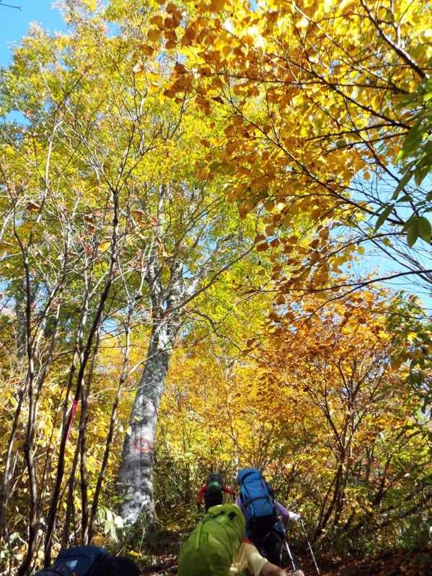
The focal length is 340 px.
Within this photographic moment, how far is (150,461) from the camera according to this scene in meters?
6.46

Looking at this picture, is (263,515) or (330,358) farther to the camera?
(330,358)

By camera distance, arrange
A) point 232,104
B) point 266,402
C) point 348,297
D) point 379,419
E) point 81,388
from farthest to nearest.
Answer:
1. point 266,402
2. point 379,419
3. point 348,297
4. point 232,104
5. point 81,388

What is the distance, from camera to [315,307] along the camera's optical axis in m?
5.02

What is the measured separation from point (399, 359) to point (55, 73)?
608cm

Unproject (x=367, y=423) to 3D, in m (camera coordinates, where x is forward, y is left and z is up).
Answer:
(5.29, -2.34, -2.08)

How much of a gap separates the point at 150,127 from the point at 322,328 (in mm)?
4582

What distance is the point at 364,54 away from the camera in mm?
2359

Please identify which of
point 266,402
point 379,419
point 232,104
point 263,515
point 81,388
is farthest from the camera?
point 266,402

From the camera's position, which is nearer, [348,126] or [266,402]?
[348,126]

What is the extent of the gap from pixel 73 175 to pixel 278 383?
17.5 feet

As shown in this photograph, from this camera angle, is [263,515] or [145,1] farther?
[145,1]

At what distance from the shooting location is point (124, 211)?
107 inches

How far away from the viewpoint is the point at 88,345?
1467mm

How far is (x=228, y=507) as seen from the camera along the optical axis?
6.51ft

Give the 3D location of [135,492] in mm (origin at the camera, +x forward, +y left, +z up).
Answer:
(6023, 1423, -3598)

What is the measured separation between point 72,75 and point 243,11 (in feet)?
24.8

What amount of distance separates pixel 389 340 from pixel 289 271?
2134 mm

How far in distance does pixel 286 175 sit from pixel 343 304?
249 centimetres

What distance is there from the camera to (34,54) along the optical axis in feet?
29.7

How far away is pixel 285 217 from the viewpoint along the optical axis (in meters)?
2.67

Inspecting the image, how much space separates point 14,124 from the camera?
27.2ft

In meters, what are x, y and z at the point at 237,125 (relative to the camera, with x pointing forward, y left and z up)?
(2.65, -0.17, 1.26)
